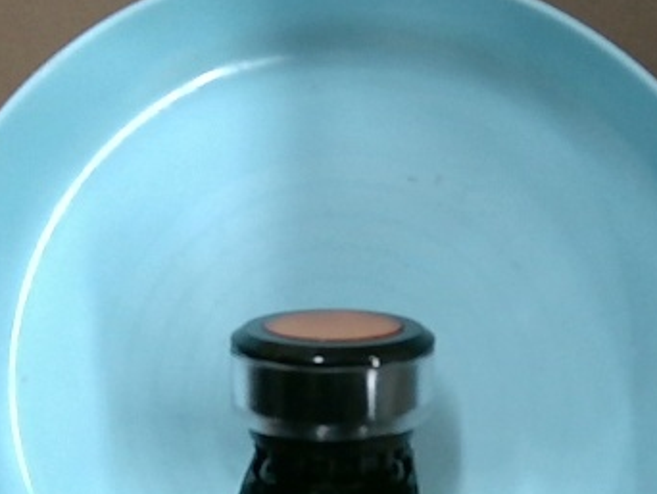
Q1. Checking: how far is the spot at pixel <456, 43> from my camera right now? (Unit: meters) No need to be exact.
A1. Roughly 0.15 meters.

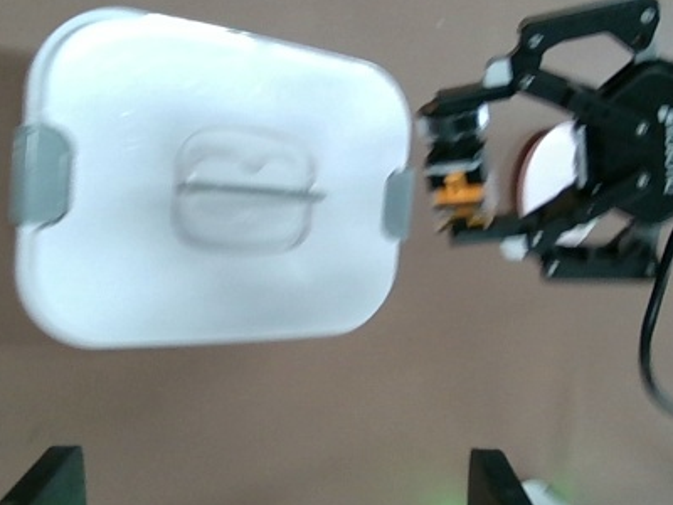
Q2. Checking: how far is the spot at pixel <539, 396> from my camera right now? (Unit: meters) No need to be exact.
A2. Roughly 1.02 meters.

